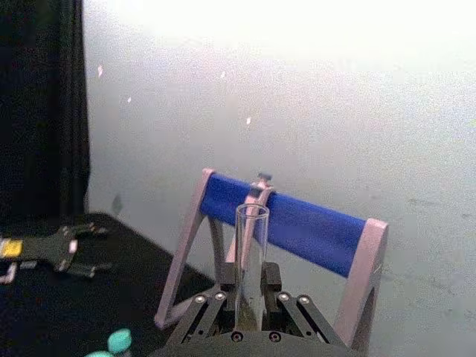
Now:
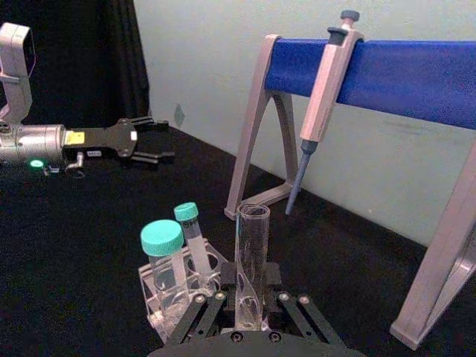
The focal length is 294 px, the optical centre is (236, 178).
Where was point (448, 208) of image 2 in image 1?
hidden
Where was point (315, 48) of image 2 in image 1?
[241, 190]
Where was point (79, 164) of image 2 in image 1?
[11, 278]
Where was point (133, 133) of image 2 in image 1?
[73, 243]
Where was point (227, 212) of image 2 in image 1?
[157, 321]
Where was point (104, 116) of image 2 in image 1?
[36, 199]
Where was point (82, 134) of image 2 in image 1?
[19, 245]
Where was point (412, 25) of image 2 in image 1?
[311, 177]
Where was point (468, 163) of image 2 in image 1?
[343, 302]
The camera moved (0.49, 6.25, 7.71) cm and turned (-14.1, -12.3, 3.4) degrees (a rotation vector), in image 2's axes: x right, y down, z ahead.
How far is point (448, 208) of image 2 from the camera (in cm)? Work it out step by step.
Match in image 1: hidden, so can't triangulate
Estimated depth ≈ 25.1 cm
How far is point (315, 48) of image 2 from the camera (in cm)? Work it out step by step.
Match in image 1: (241, 190)
Lens distortion: small
With the camera's turn undone = (241, 190) rotated by (14.1, 12.3, -3.4) degrees = (305, 114)
Disparity in y = 114 - 48 = 66 px
Pixels from centre = 114 - 178 = -64 px
Depth = (focal length * move down - pixels from centre * move ahead) / disparity = (294 * 6.25 - (-64) * 7.71) / 66 = (1837.5 - (-493.44)) / 66 = 2330.94 / 66 = 35.3 cm
